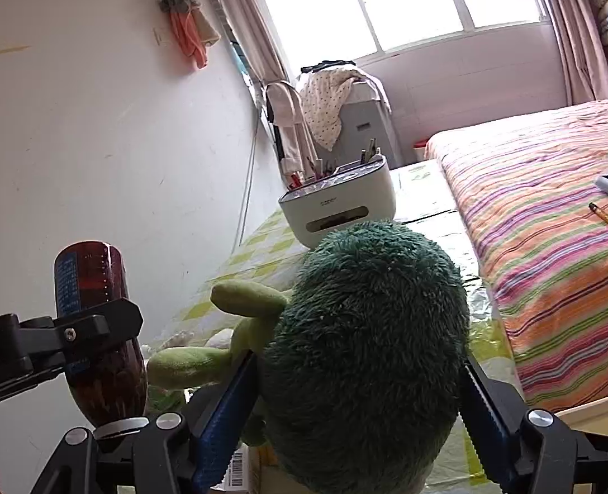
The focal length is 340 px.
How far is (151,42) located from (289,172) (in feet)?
3.38

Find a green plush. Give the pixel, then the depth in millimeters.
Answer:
[363, 364], 88 millimeters

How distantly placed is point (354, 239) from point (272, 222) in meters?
0.93

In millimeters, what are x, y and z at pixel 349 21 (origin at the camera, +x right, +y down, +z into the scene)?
(299, -1841, 2350)

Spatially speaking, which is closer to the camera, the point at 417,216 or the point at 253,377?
the point at 253,377

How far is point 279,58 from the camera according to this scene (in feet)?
5.64

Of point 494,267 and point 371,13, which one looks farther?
point 371,13

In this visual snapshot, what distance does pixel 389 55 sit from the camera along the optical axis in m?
2.37

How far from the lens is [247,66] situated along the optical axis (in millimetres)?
1673

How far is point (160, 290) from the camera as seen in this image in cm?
90.3

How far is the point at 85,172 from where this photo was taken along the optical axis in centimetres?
74.3

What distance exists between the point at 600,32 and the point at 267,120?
2.62m

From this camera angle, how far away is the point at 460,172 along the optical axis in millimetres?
818

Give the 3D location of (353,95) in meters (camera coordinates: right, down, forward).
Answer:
(0.292, -0.977, 2.053)

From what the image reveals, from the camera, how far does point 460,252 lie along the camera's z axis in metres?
0.43

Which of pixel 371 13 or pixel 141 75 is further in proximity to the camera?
pixel 371 13

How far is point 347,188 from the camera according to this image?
55.8 cm

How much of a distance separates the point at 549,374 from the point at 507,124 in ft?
3.83
